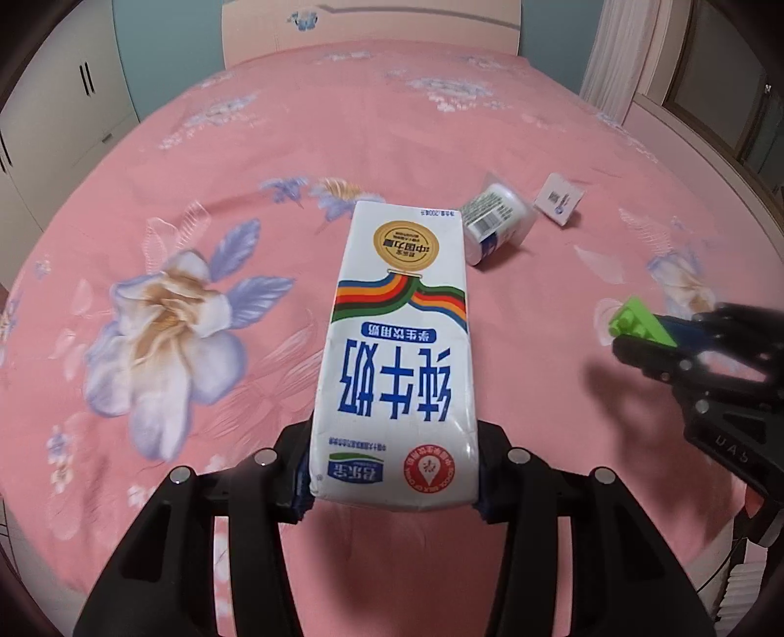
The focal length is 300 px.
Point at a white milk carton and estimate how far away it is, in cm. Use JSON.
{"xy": [400, 343], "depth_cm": 9.6}
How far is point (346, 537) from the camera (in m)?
0.131
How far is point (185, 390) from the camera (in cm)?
17.6
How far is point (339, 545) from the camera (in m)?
0.128
